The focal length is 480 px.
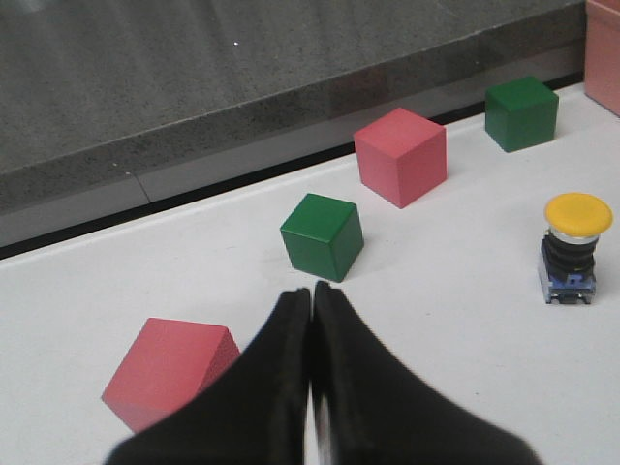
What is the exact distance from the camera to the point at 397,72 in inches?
18.16

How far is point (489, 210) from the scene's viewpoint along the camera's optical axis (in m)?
0.42

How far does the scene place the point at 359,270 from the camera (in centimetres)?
40.0

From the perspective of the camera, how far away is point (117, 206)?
505 millimetres

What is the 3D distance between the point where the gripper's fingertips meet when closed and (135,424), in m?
0.24

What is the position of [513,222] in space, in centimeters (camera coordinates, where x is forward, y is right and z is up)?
(40.3, 17.1, -0.8)

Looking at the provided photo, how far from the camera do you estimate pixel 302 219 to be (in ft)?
1.27

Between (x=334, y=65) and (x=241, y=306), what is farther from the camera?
(x=334, y=65)

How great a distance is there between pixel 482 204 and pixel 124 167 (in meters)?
0.34

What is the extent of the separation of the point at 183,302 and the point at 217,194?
152 millimetres

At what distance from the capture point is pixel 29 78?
0.62 metres

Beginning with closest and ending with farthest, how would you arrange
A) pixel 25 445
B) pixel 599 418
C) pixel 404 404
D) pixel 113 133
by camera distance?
pixel 404 404 → pixel 599 418 → pixel 25 445 → pixel 113 133

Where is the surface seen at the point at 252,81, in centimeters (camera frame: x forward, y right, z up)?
(48.3, -5.9, 13.3)

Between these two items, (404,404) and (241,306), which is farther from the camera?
(241,306)

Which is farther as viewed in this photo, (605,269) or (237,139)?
(237,139)

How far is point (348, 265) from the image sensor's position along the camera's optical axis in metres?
0.40

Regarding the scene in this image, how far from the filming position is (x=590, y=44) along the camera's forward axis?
0.47m

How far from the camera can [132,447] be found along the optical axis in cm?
5.4

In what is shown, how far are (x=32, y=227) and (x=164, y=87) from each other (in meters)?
0.20

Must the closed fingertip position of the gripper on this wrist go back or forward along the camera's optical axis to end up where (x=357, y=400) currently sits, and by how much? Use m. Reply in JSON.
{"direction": "back", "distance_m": 0.051}

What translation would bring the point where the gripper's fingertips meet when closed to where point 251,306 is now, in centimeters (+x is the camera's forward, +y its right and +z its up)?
(27.8, -4.8, -4.4)

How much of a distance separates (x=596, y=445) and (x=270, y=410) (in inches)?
11.23

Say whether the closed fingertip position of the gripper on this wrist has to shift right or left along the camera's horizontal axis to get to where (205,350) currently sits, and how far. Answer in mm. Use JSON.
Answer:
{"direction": "left", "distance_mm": 65}

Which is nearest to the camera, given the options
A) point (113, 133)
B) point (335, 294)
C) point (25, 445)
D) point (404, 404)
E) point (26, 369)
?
point (404, 404)

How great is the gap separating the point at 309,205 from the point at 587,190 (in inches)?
9.34

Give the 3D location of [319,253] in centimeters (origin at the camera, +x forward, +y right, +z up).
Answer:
(38.0, 0.7, -3.2)

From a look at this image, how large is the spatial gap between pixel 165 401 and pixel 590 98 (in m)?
0.49
